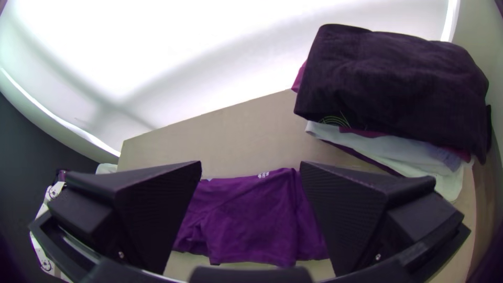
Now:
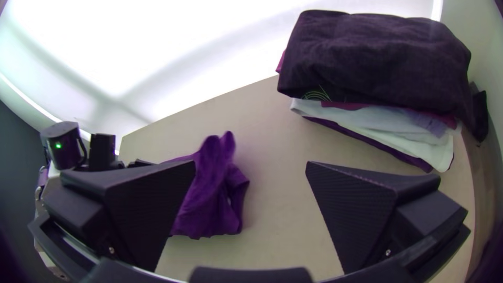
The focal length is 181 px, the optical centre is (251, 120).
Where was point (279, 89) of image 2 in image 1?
[296, 112]
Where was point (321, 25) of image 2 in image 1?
[344, 43]
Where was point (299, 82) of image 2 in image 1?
[320, 107]
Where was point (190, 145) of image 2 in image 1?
[195, 158]
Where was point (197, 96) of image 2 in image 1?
[204, 104]
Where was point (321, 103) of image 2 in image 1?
[340, 128]
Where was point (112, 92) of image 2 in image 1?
[114, 96]
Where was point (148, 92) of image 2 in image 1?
[152, 98]
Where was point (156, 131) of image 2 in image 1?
[160, 139]
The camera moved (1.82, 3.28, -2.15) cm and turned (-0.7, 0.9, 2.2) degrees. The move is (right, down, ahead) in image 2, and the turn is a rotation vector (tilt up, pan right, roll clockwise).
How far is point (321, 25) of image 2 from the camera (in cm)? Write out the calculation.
Same point in image 1: (344, 43)
Lens distortion: too large to triangulate
Depth ≈ 26.2 cm
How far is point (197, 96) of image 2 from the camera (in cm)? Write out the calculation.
Same point in image 1: (204, 104)
Lens distortion: small
Corrected for the turn = (204, 104) rotated by (0.7, -0.9, -2.2) degrees = (200, 104)
Disparity in y = 104 − 96 = 8 px, too small to triangulate
Depth ≈ 64.9 cm
